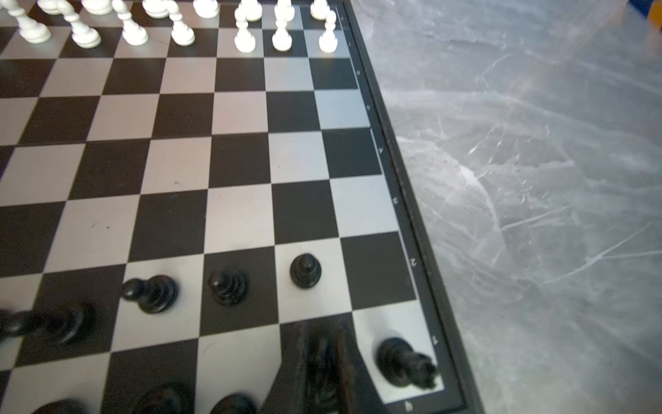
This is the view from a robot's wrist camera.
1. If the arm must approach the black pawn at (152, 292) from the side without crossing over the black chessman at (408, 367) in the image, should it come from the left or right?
Left.
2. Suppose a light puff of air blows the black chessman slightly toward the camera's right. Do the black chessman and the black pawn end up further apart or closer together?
Further apart.
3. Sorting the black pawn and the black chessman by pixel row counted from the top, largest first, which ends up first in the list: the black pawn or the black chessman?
The black chessman.
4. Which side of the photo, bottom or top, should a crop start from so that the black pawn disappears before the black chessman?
Top.
